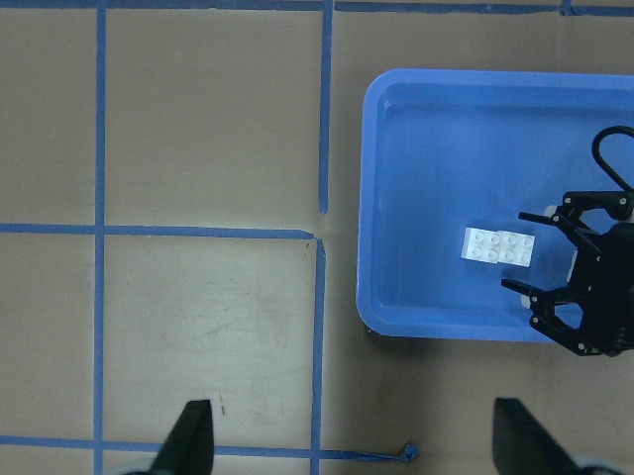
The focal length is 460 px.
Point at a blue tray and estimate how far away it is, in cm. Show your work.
Location: (468, 148)
Endpoints: (490, 338), (500, 72)
Apparent size = sqrt((500 - 490)^2 + (338 - 72)^2) = 266 px
Real size ≈ 26.4 cm
Distance from the camera = focal length * real size / apparent size = 460 * 26.4 / 266 = 45.7 cm
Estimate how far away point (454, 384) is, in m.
0.50
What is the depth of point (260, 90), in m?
0.49
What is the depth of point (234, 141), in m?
0.49
